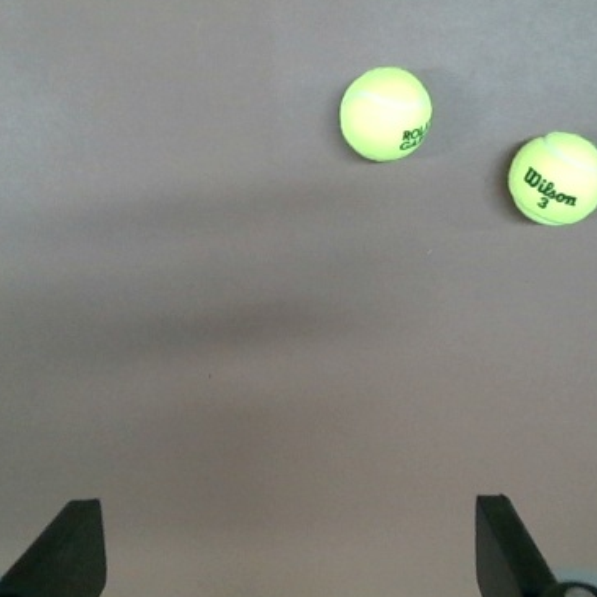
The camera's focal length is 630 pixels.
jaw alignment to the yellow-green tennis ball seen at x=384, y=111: 5.0 centimetres right; 14.3 centimetres up.
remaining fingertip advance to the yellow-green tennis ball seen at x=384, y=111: 29.4 centimetres.
